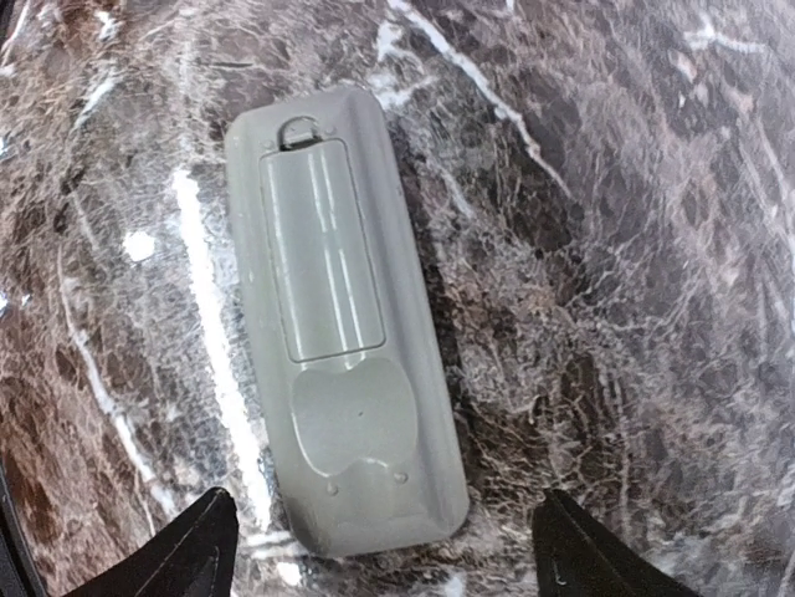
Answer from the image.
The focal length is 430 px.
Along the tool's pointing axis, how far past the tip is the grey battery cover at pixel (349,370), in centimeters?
around 2.2 cm
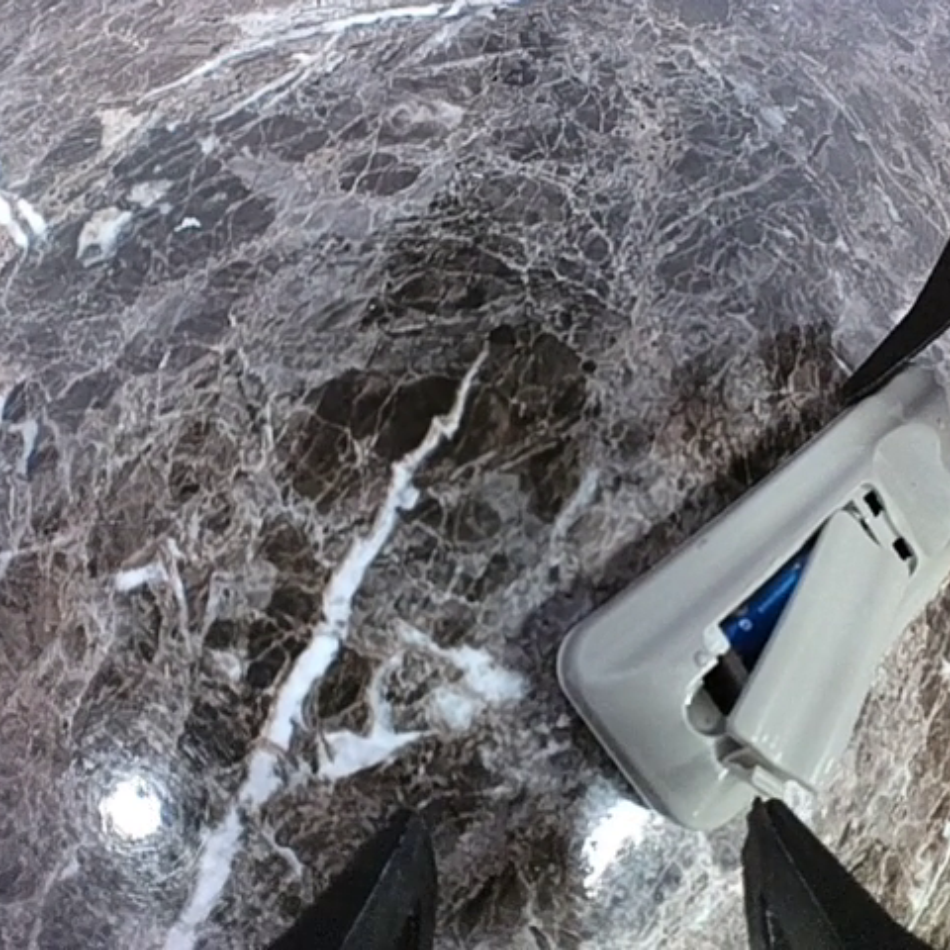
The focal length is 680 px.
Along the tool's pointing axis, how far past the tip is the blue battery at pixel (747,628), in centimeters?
around 3.9 cm
